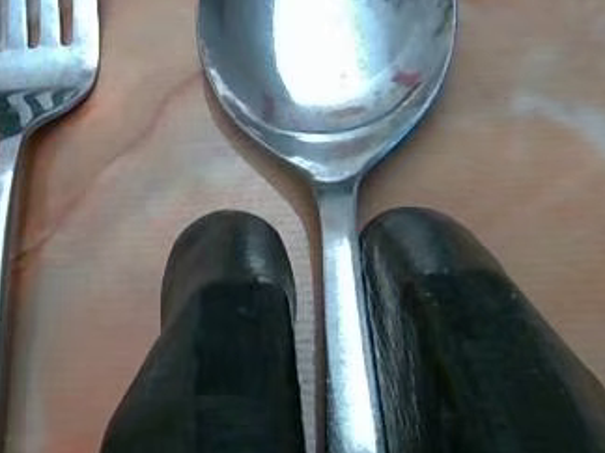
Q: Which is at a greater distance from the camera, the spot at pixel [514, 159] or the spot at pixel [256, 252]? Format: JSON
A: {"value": "spot at pixel [514, 159]"}
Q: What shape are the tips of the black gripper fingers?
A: Rounded
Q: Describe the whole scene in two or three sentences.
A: A metal spoon lies on a pinkish-tan surface with faint marbled streaks, its handle running between two black gripper fingers. Part of a metal fork is visible on the left side.
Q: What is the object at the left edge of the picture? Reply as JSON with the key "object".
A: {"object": "fork"}
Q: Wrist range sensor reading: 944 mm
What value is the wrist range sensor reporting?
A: 944 mm
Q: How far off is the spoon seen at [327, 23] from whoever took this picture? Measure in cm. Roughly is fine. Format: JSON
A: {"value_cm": 13}
